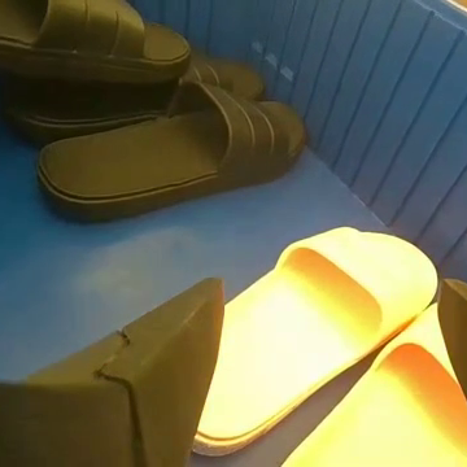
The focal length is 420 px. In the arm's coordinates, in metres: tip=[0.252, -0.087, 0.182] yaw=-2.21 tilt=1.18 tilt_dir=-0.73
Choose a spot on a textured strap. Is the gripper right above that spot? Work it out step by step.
Textured strap: at (91, 26)
Spot straight below the gripper: below the image
Error right in the image ≈ -0.165 m
Error up in the image ≈ 0.280 m
Image right, in the arm's axes = (cos(yaw), sin(yaw)) = (cos(-2.21), sin(-2.21)) = (-0.597, -0.803)
Image up, in the arm's axes = (-sin(yaw), cos(yaw)) = (0.803, -0.597)
Move = error right × image right + error up × image up = -0.165 × (-0.597, -0.803) + 0.280 × (0.803, -0.597) = (0.323, -0.035) m
Goal = tip + move = (0.252, -0.087) + (0.323, -0.035) = (0.575, -0.122) m
Distance to move = √(0.323² + (-0.035)²) = 0.325 m
Lined up (within 0.02 m)? 0.325 ≥ 0.02, so no
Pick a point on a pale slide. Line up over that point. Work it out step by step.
Pale slide: at (350, 284)
Spot straight below the gripper: below the image
Error right in the image ≈ 0.057 m
Error up in the image ≈ 0.123 m
Image right, in the arm's axes = (cos(yaw), sin(yaw)) = (cos(-2.21), sin(-2.21)) = (-0.597, -0.803)
Image up, in the arm's axes = (-sin(yaw), cos(yaw)) = (0.803, -0.597)
Move = error right × image right + error up × image up = 0.057 × (-0.597, -0.803) + 0.123 × (0.803, -0.597) = (0.065, -0.119) m
Goal = tip + move = (0.252, -0.087) + (0.065, -0.119) = (0.317, -0.206) m
Distance to move = √(0.065² + (-0.119)²) = 0.136 m
Lined up before moving (within 0.02 m)? 0.136 ≥ 0.02, so no
